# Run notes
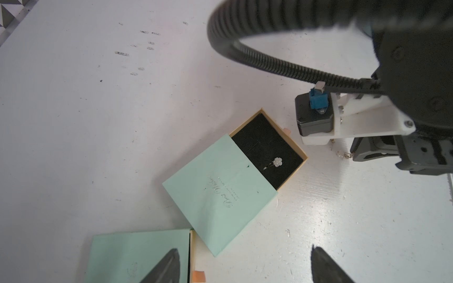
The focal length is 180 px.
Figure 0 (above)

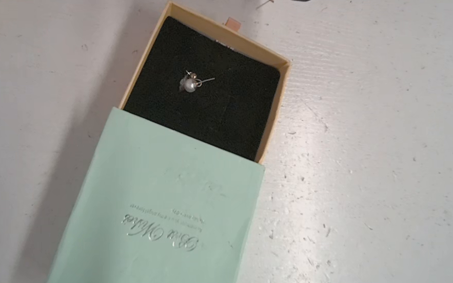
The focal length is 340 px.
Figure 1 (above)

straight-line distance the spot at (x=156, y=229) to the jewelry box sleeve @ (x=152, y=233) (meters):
0.003
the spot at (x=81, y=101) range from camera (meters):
0.200
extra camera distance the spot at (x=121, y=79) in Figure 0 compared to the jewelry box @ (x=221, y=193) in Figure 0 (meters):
0.086
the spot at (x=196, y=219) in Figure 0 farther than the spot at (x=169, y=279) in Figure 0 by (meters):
0.102
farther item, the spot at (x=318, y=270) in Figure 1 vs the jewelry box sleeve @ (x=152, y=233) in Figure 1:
spot at (x=318, y=270) in Figure 1
